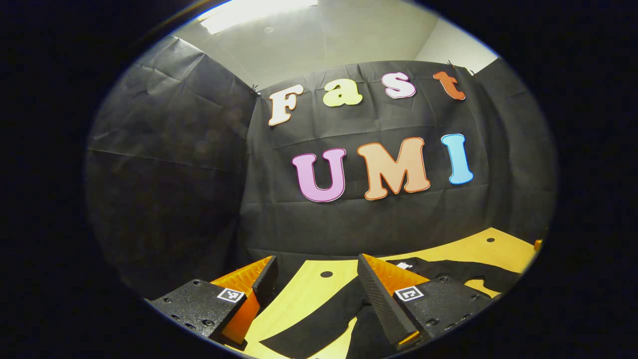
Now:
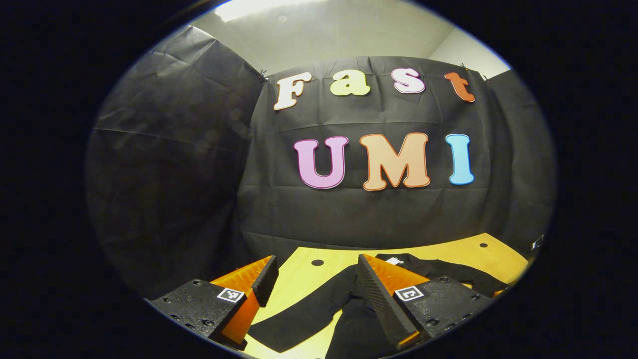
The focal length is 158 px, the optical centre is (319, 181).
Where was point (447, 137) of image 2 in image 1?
[443, 139]
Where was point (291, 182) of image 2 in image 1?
[293, 197]
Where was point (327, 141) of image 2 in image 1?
[324, 154]
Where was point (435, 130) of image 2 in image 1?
[430, 132]
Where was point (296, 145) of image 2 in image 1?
[294, 161]
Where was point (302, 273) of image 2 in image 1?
[312, 286]
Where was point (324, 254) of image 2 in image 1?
[332, 265]
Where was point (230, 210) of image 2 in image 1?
[234, 228]
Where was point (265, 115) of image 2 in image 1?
[261, 131]
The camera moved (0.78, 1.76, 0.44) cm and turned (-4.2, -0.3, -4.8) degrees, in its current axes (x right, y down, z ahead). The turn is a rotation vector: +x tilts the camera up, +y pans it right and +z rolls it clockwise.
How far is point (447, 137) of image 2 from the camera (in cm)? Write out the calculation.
Same point in image 1: (443, 139)
Lens distortion: too large to triangulate
Estimated depth ≈ 58.1 cm
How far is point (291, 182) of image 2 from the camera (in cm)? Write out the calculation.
Same point in image 1: (293, 197)
Lens distortion: small
Corrected for the turn = (293, 197) rotated by (4.2, 0.3, 4.8) degrees = (293, 183)
Shift in x = 293 - 291 = 2 px, too small to triangulate
Estimated depth ≈ 83.4 cm
